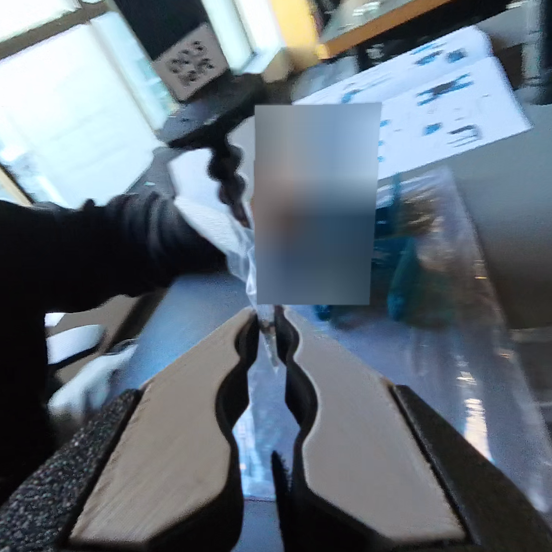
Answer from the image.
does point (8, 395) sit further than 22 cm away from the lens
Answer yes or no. yes
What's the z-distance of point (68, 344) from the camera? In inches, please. 27.9 in
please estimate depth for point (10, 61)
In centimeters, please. 218.7 cm
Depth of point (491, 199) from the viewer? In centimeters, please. 32.3 cm
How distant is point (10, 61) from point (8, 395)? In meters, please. 2.345 m
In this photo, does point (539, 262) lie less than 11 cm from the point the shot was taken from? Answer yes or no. no
